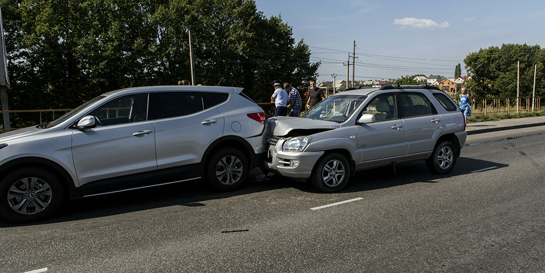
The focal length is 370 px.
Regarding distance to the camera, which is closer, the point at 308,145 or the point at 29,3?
the point at 308,145

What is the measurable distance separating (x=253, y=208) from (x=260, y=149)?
146cm

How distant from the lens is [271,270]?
3.47 m

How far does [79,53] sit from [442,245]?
4142 centimetres

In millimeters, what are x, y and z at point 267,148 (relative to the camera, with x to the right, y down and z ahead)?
(-83, 224, 6680)

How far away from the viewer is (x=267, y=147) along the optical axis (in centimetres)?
669

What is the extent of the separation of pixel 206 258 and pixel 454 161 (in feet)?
19.4

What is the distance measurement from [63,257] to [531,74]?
80.1 m

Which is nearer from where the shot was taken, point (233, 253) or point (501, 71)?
point (233, 253)

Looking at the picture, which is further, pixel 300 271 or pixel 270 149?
pixel 270 149

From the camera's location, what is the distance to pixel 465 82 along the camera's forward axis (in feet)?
254

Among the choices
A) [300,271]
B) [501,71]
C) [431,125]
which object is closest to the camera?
[300,271]

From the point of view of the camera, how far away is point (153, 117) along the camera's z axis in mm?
5797

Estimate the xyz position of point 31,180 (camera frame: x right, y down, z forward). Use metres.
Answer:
(-3.22, 0.59, 4.93)

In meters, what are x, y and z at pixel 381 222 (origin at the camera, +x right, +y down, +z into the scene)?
(1.41, 1.10, 4.75)

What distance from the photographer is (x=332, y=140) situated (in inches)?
243

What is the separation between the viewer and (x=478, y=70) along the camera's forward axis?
230 feet

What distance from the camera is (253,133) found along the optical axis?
6.55 metres

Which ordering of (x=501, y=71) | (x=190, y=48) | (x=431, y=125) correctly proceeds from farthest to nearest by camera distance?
(x=501, y=71), (x=190, y=48), (x=431, y=125)

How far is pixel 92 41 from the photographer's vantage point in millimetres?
38062

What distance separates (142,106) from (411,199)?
448cm

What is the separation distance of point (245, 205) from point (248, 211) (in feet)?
1.00

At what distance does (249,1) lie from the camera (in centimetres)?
4950
